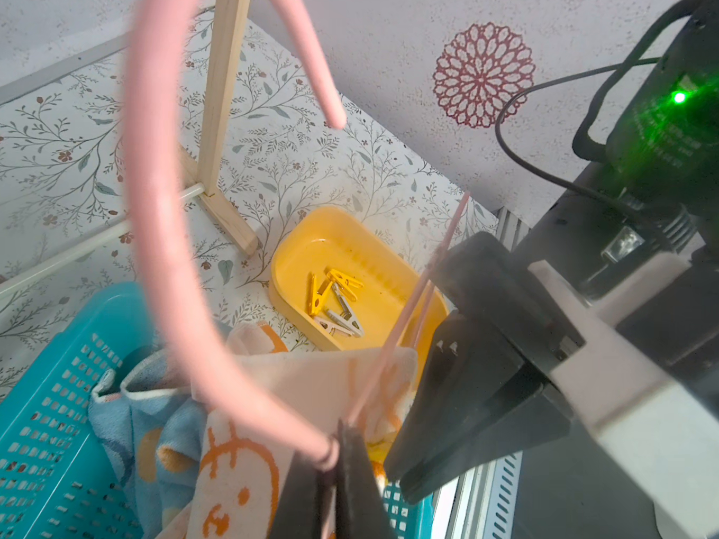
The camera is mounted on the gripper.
[request] Which object has the greater depth, the point at x=337, y=491 or the point at x=36, y=6? Tell me briefly.
[reply] I'd go with the point at x=36, y=6.
[request] Which object has the greater depth, the point at x=227, y=137 or the point at x=292, y=85? Tell me briefly.
[reply] I'd go with the point at x=292, y=85.
[request] Find the real distance, not the image one, between the point at x=227, y=137 and the point at x=36, y=6. Tell me briefly.
[reply] About 278 mm apart.
[request] Find the real distance, not the image one, between the point at x=97, y=42 and the point at x=337, y=491. Tell me briefly.
[reply] Roughly 727 mm in a straight line.
[request] How much distance separates the camera from the point at x=325, y=260? Tell me briefly.
[reply] About 525 mm from the camera.
